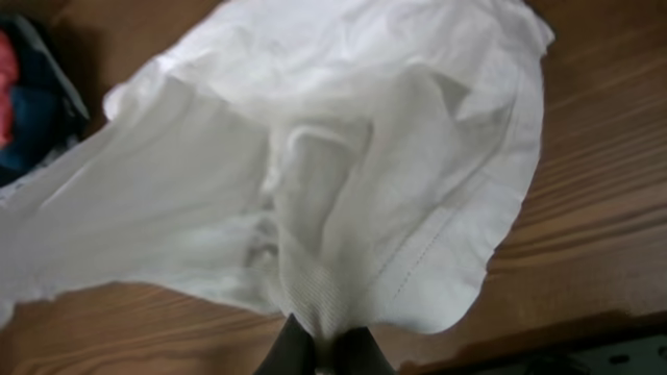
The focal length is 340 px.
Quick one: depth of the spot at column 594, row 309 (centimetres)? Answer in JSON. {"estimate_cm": 33.1}
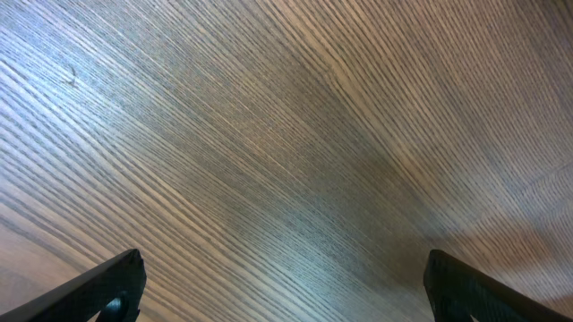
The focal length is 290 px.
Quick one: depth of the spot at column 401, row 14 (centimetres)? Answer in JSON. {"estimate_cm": 15.5}
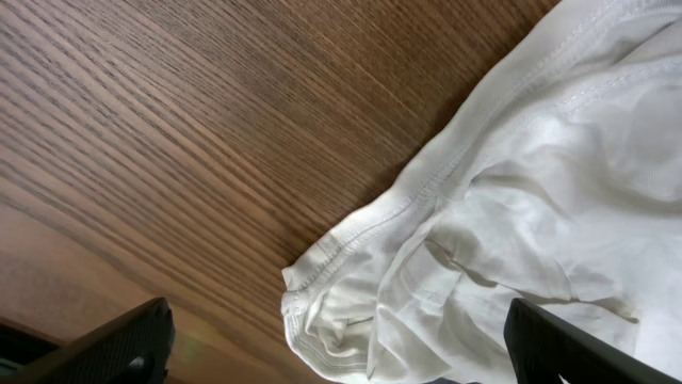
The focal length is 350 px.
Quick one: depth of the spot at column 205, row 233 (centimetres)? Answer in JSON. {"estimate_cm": 18.6}
